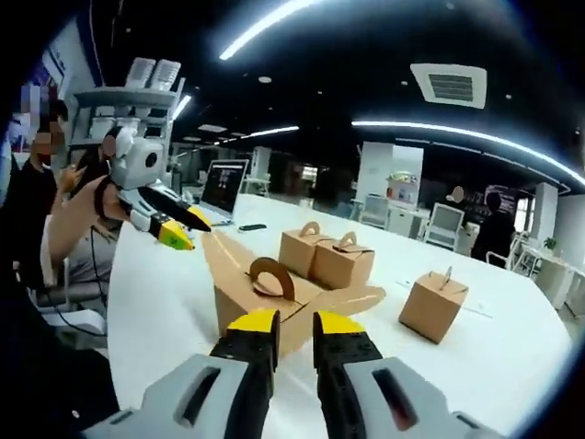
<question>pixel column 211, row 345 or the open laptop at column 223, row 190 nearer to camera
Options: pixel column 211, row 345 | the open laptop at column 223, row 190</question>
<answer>pixel column 211, row 345</answer>
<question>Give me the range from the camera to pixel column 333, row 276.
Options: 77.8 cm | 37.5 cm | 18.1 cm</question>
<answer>37.5 cm</answer>
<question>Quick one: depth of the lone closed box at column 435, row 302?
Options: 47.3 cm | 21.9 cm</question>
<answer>21.9 cm</answer>
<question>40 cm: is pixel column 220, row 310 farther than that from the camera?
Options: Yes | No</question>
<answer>No</answer>
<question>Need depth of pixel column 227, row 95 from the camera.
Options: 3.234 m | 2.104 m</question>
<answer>3.234 m</answer>
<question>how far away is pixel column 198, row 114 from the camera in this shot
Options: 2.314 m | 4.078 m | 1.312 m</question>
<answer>4.078 m</answer>
